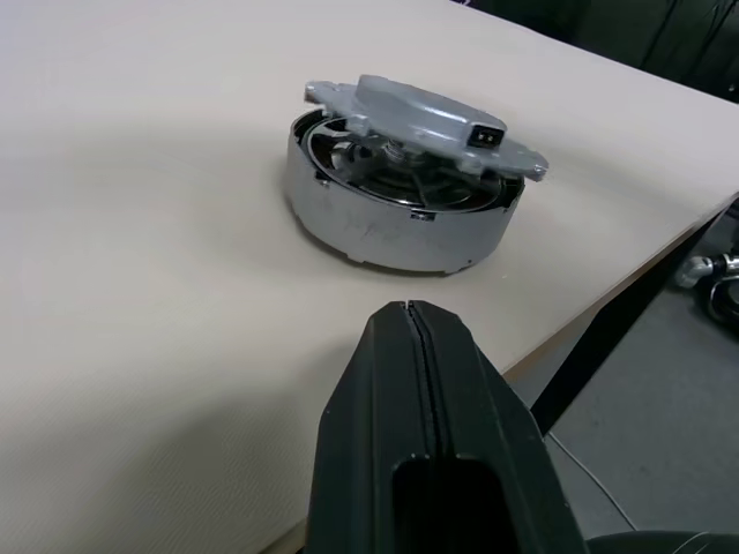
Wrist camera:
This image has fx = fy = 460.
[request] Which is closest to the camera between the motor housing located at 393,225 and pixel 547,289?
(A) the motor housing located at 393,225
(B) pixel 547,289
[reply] A
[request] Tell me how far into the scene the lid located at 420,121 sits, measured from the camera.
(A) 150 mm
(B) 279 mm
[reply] A
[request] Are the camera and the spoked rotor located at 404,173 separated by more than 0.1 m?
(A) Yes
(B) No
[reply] A
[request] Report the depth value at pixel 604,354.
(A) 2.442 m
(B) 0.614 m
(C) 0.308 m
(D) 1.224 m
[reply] B
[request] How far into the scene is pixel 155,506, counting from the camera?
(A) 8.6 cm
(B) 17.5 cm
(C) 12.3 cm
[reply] A
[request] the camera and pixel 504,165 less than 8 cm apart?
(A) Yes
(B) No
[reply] B
